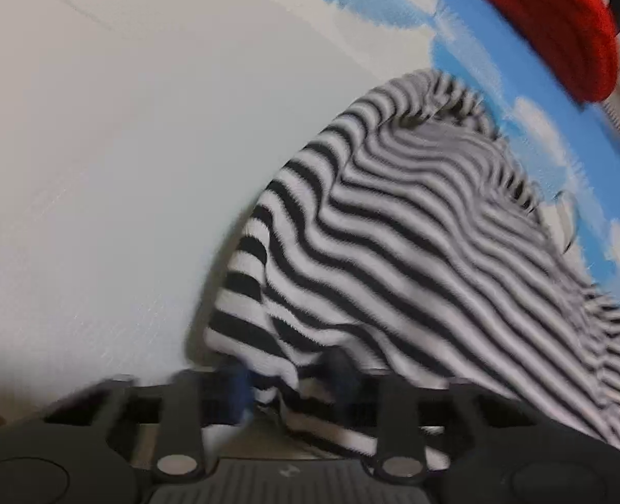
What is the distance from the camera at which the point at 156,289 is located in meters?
0.169

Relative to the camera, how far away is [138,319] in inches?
6.31

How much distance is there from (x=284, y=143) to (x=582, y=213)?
50.6cm

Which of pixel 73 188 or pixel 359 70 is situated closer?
pixel 73 188

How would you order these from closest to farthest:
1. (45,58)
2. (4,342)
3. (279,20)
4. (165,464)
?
(165,464)
(4,342)
(45,58)
(279,20)

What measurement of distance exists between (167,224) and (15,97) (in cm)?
12.6

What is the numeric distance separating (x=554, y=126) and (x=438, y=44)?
1.008ft

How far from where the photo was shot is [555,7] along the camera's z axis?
569 millimetres

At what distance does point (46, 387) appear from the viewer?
0.425 feet

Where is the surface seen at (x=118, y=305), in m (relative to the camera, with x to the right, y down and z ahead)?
(-0.087, 0.024, 0.158)

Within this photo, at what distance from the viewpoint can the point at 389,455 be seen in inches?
2.47

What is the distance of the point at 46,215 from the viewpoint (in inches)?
6.01

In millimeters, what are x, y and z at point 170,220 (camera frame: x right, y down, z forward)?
(-70, -16, 184)

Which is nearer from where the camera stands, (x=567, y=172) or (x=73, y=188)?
(x=73, y=188)

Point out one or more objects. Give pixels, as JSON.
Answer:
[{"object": "striped garment", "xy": [431, 246]}]

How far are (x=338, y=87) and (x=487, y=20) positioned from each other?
55.0cm

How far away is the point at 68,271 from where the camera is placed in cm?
15.1

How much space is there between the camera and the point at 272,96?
9.69 inches
